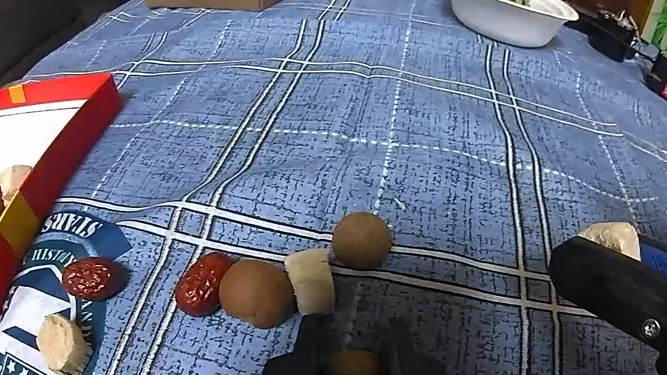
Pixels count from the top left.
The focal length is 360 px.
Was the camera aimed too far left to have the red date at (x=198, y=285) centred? no
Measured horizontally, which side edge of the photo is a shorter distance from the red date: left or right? left
